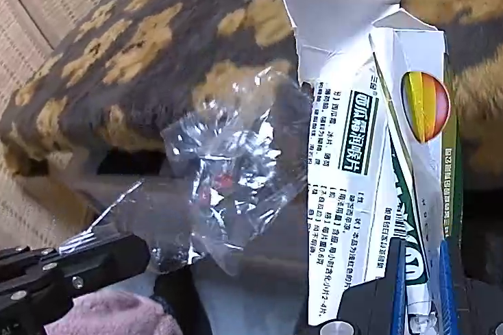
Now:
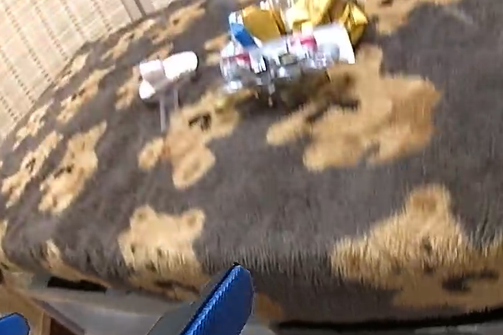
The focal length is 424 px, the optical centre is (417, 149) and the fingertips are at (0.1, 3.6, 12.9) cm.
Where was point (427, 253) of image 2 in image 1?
out of view
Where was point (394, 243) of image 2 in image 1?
[484, 86]
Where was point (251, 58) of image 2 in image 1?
out of view
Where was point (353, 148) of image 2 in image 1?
[446, 10]
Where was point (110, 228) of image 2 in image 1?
[184, 85]
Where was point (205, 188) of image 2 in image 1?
[290, 43]
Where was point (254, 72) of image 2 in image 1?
out of view
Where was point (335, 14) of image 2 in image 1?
out of view
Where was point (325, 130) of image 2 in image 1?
out of view
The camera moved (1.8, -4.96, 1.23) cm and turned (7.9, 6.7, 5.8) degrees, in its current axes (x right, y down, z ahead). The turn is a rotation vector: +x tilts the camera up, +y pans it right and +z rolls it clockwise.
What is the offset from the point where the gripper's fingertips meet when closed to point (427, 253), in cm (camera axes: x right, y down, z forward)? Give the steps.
Same point in image 1: out of view, so can't triangulate
Depth by eye ≈ 19.9 cm
Right of the camera = (x - centre x) · depth / focal length = (427 - 417) · 19.9 / 424 = 0.5 cm
Down from the camera = (y - centre y) · depth / focal length = (253 - 149) · 19.9 / 424 = 4.9 cm
From the fingertips = (right, down, depth) - fingertips = (0.5, 4.9, 19.9) - (0.1, 3.6, 12.9) = (0.4, 1.3, 7.0) cm
Between the fingers? no
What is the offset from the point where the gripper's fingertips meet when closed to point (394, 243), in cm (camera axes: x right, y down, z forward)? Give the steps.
Same point in image 1: (484, 86)
Lens distortion: small
Corrected for the turn = (484, 86) rotated by (-7.9, -6.7, -5.8) degrees = (430, 141)
Parallax in y = 141 - 243 = -102 px
Pixels from centre = 141 - 149 = -8 px
Depth = (focal length · move down - pixels from centre · move ahead) / parallax = (424 · (-4.96) - (-8) · 1.23) / (-102) = (-2103.04 - (-9.84)) / (-102) = -2093.2 / (-102) = 20.5 cm
Right of the camera = (x - centre x) · depth / focal length = (394 - 417) · 20.5 / 424 = -1.1 cm
Down from the camera = (y - centre y) · depth / focal length = (243 - 149) · 20.5 / 424 = 4.5 cm
From the fingertips = (right, down, depth) - fingertips = (-1.1, 4.5, 20.5) - (0.1, 3.6, 12.9) = (-1.2, 0.9, 7.6) cm
Between the fingers? no
